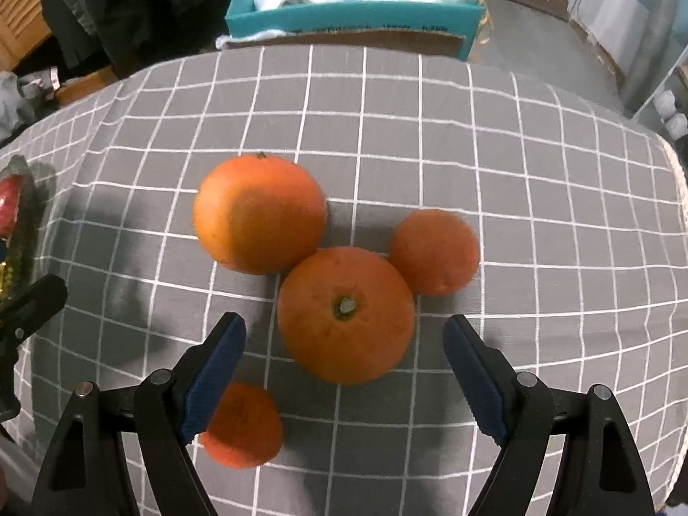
Say which is more distant from the camera: the small orange @ column 435, row 251 or the stemmed orange @ column 345, row 315. Tell me briefly. Answer: The small orange, I'd say.
What's the depth of the smallest orange @ column 244, row 427 in this frame? (in inches) Tell me briefly. Answer: Approximately 4 inches.
Distance of the stemmed orange @ column 345, row 315 relative to the big orange @ column 259, row 213? (in inches) Answer in a sentence. Answer: They're about 2 inches apart.
Not the length, the width: how wide is the small orange @ column 435, row 251? (in inches) Tell me briefly. Answer: 2 inches, roughly.
Estimate the true distance between the small orange @ column 435, row 251 and the smallest orange @ column 244, row 427. (in inches) Tell me briefly. Answer: Best guess: 5 inches.
